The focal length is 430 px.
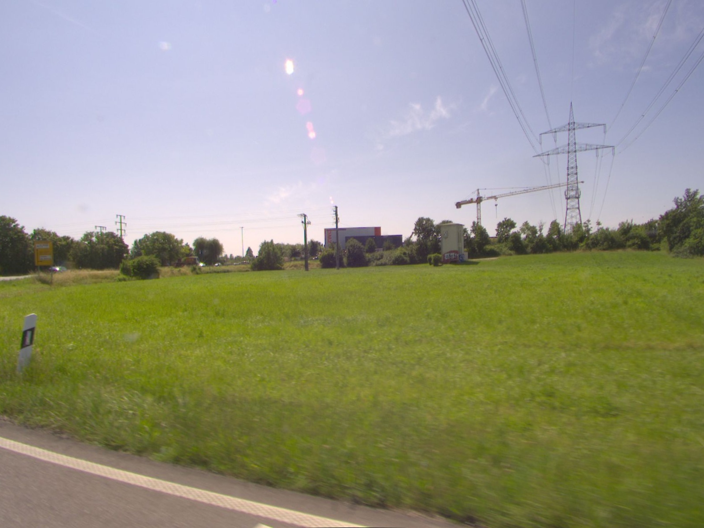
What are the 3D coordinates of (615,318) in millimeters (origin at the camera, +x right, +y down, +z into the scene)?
(8465, 1683, 13905)

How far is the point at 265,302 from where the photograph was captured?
22.7m

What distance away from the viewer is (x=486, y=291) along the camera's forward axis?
26085mm

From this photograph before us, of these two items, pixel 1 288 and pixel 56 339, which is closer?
pixel 56 339

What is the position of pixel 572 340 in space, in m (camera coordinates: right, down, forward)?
(5.40, 1.80, 10.59)

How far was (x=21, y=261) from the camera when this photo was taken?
230ft

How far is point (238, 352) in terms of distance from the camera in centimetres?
971

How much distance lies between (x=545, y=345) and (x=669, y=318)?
21.2ft

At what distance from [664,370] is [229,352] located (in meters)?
8.57

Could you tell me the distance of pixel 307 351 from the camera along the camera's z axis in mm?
9856

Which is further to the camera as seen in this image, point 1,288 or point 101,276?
point 101,276

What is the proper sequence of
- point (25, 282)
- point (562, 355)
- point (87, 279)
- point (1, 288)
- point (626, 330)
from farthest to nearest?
point (87, 279) > point (25, 282) > point (1, 288) > point (626, 330) > point (562, 355)

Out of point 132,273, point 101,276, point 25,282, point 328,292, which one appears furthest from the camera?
point 132,273

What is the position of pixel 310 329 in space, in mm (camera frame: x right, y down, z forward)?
(-1269, 1931, 13267)

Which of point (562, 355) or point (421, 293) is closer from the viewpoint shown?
point (562, 355)

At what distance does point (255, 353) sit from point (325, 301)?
1266 cm

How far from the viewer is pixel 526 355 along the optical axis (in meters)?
9.17

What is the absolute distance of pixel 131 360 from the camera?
29.0 ft

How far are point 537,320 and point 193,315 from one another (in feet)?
43.0

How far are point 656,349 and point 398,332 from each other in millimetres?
5803

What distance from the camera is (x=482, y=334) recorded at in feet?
38.5

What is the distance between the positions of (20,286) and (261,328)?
39.7m

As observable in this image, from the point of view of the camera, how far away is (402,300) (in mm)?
21884
